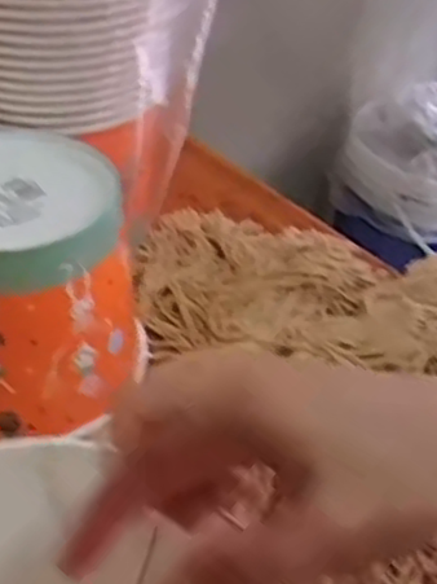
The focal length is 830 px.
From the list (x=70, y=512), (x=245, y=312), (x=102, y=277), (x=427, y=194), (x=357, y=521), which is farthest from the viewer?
(x=427, y=194)

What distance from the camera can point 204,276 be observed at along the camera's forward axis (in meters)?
0.616

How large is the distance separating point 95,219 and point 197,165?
282 millimetres

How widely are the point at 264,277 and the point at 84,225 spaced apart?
0.172m

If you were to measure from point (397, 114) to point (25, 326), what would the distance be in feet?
3.575

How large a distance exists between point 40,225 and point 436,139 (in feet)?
3.491

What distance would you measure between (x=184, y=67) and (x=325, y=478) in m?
0.375

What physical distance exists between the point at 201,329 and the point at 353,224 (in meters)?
0.983

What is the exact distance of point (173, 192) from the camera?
2.395ft

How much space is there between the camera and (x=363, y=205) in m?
1.479

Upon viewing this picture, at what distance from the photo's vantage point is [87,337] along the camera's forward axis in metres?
0.476

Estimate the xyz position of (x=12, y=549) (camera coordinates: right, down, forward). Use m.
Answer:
(-0.088, 0.110, 0.360)

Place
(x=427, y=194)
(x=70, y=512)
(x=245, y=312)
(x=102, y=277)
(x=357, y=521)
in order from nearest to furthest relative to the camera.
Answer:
(x=357, y=521) → (x=70, y=512) → (x=102, y=277) → (x=245, y=312) → (x=427, y=194)

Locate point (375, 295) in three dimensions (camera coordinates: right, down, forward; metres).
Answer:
(0.105, 0.002, 0.573)

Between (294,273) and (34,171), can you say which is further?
(294,273)

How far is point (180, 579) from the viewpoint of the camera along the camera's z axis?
9.63 inches

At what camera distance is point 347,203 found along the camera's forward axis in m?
1.505

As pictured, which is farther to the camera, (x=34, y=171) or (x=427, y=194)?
(x=427, y=194)

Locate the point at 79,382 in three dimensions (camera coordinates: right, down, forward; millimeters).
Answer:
(-82, 53, 489)

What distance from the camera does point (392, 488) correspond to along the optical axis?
0.249m

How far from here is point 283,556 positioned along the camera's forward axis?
0.243m

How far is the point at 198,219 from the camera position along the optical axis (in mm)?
670
